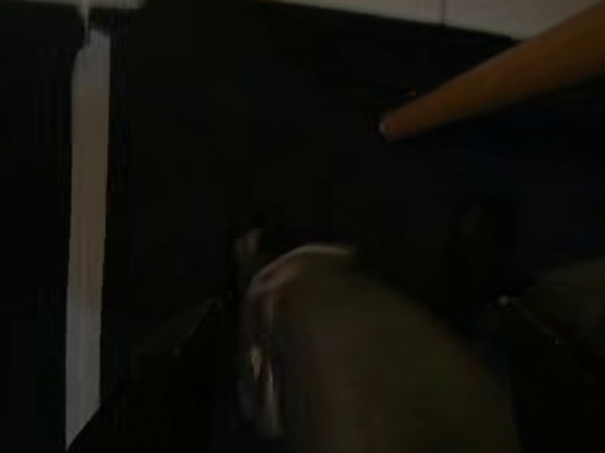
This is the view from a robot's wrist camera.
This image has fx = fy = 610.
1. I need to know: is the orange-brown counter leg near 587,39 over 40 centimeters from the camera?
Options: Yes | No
No
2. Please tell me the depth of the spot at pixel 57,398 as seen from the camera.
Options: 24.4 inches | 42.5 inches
24.4 inches
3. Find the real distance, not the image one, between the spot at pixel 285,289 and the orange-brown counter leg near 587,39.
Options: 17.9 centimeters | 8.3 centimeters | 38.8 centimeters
17.9 centimeters
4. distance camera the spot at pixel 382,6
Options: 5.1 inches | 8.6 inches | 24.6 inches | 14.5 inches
24.6 inches
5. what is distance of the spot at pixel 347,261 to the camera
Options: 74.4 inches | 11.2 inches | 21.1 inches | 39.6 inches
11.2 inches
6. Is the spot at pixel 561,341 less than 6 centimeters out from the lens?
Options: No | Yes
No
